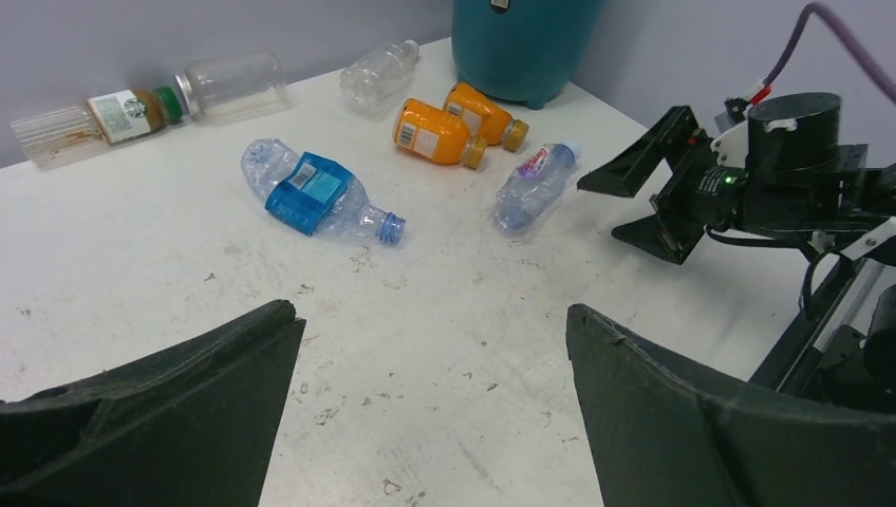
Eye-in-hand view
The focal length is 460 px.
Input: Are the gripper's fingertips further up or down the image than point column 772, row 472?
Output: Up.
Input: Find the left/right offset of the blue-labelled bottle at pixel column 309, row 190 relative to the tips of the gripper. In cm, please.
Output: Left: 15.2 cm.
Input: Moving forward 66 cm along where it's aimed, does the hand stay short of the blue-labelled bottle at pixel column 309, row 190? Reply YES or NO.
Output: NO.
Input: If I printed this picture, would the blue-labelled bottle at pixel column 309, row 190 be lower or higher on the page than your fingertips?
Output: Higher.
